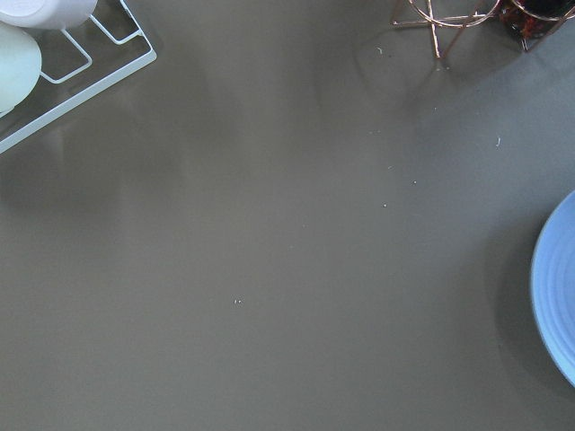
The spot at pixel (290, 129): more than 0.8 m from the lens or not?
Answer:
No.
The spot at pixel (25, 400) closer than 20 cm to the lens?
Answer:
No.
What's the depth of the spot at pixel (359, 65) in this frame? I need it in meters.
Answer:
0.422 m.
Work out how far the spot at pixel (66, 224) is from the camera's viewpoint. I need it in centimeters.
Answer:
40.2 cm.
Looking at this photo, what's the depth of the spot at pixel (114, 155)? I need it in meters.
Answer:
0.412 m.
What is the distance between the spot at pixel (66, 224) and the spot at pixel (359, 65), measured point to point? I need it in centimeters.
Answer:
32.8 cm.
